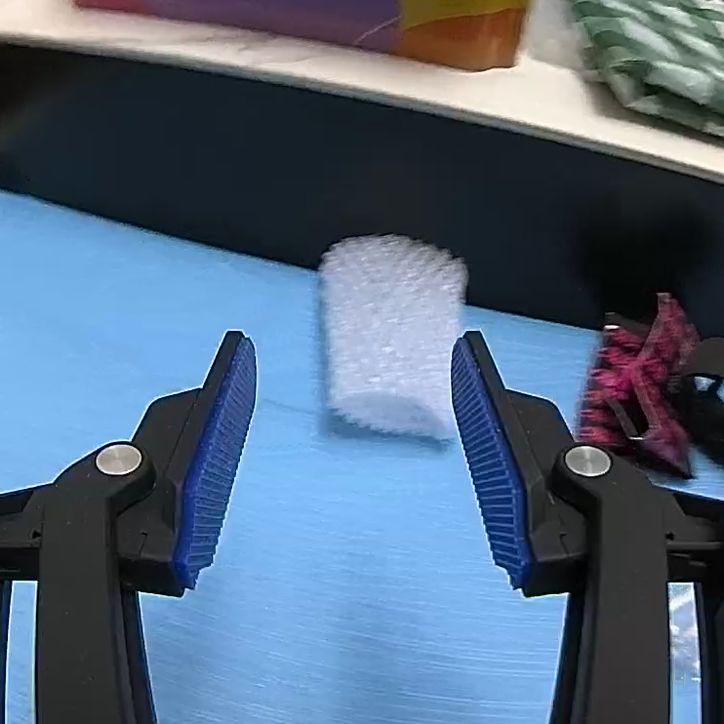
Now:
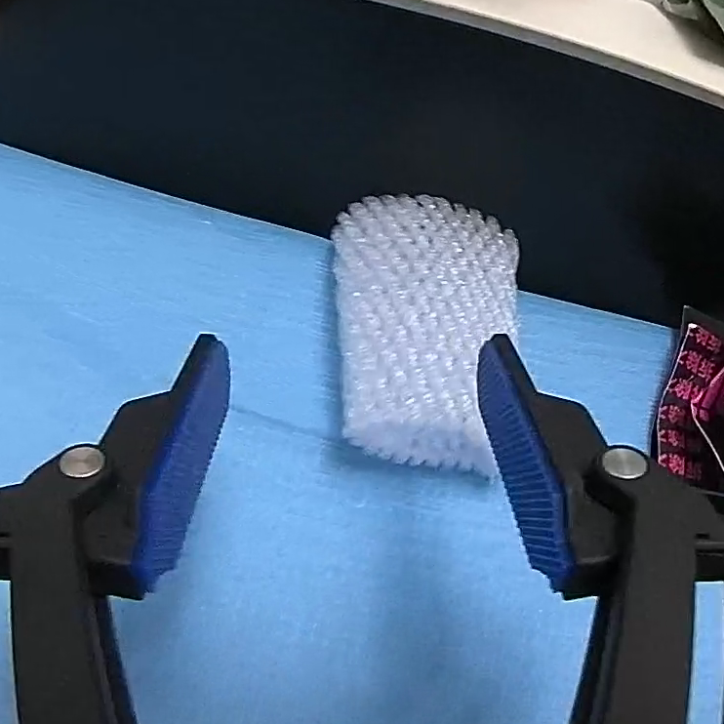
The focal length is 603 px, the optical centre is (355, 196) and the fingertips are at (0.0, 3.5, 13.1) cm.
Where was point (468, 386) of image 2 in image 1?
[420, 371]
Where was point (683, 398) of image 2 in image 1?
[605, 384]
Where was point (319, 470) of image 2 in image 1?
[312, 440]
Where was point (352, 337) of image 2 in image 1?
[334, 337]
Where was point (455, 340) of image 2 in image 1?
[407, 337]
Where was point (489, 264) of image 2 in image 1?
[438, 284]
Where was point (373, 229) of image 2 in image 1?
[348, 261]
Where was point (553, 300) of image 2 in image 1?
[493, 311]
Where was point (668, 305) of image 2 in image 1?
[596, 312]
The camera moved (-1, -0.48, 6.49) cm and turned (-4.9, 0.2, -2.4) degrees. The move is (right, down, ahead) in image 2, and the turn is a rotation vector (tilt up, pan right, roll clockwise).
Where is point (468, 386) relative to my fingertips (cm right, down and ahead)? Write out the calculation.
In image 1: (420, 371)
Lens distortion: small
Corrected for the turn = (420, 371) rotated by (4.9, -0.2, 2.4) degrees = (410, 319)
Shift in y = 319 - 386 = -67 px
Pixels from centre = 319 - 196 = 123 px
Depth = (focal length × move down - pixels from centre × move ahead) / shift = (603 × (-0.48) - 123 × 6.49) / (-67) = (-289.44 - 798.27) / (-67) = -1087.71 / (-67) = 16.2 cm
Right of the camera ≈ 3.2 cm
Down from the camera ≈ 5.4 cm
From the fingertips = (right, down, depth) - fingertips = (3.2, 5.4, 16.2) - (0.0, 3.5, 13.1) = (3.2, 1.9, 3.1) cm
Would closing now pinch that exact spot? no
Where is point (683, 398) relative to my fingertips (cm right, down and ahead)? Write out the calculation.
In image 1: (605, 384)
Lens distortion: too large to triangulate
Depth by eye ≈ 18.3 cm
Right of the camera ≈ 11.7 cm
Down from the camera ≈ 7.2 cm
From the fingertips = (right, down, depth) - fingertips = (11.7, 7.2, 18.3) - (0.0, 3.5, 13.1) = (11.7, 3.7, 5.2) cm
Would closing now pinch that exact spot? no
